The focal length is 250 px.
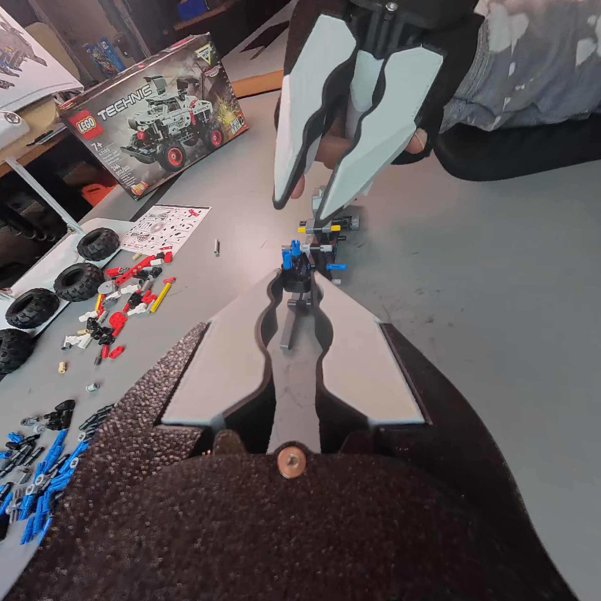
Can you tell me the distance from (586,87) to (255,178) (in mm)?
357

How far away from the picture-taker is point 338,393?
71mm

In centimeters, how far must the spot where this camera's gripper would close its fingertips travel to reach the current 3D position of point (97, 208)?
56.0

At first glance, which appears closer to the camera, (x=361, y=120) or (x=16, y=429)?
(x=361, y=120)

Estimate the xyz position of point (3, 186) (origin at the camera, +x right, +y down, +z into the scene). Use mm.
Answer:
(-1580, -605, 1340)

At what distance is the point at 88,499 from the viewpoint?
4.9 cm

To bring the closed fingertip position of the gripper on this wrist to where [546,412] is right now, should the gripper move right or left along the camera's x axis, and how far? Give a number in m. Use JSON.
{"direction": "right", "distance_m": 0.145}

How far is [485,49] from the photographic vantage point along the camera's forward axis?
0.189 metres

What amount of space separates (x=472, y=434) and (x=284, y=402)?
0.498ft

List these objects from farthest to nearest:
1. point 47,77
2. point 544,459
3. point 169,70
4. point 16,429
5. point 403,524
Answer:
point 169,70
point 47,77
point 16,429
point 544,459
point 403,524

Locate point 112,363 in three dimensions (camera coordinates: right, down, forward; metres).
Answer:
(-0.196, 0.066, 0.263)

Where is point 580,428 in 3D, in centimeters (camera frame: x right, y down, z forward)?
(15.7, 7.2, 14.1)

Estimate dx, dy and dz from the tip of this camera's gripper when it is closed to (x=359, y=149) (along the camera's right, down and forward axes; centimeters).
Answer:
(2.7, -5.6, -3.5)

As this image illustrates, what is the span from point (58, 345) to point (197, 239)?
8.19 inches

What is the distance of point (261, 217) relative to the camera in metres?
0.337

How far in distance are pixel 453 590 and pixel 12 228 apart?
216.2 centimetres

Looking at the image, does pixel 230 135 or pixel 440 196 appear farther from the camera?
pixel 230 135

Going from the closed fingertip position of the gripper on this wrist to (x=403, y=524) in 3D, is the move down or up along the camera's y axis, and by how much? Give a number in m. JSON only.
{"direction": "down", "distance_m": 0.053}

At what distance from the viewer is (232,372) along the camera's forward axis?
7.6cm

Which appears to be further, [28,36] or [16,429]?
[28,36]

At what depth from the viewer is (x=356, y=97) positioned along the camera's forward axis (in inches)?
6.35

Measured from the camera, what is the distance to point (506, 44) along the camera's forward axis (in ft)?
0.615

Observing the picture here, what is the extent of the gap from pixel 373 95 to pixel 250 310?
13.1cm

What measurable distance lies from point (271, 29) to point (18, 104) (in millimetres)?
921

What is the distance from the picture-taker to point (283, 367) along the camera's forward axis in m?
0.211

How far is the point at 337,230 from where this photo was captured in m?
0.224

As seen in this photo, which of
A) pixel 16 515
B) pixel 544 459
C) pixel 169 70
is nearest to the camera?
pixel 544 459
